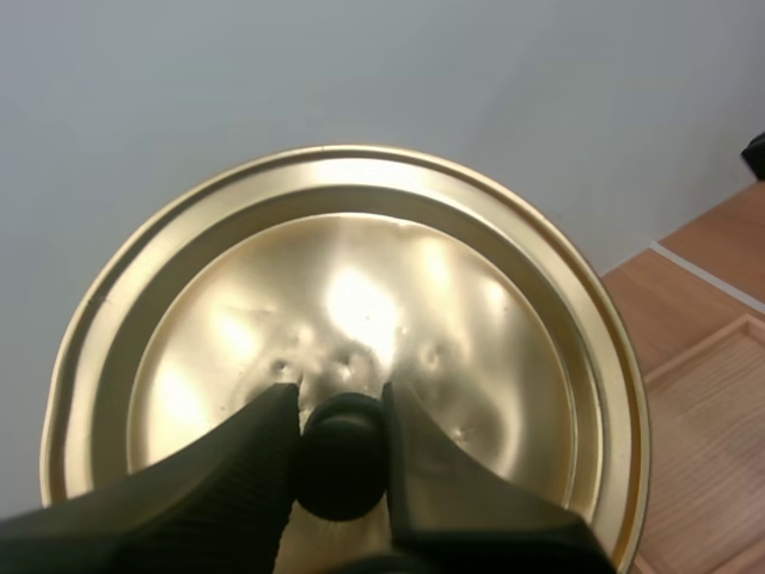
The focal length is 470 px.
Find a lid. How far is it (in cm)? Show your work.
Position in the image: (332, 269)
Edges: (78, 309), (638, 373)
Apparent size = sqrt((638 - 78)^2 + (373 - 309)^2) = 564 px
True size ≈ 16.8 cm
Depth = focal length * true size / apparent size = 470 * 16.8 / 564 = 14.0 cm
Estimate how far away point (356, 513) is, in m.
0.108
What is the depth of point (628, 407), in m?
0.136
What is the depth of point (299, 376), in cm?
14.4
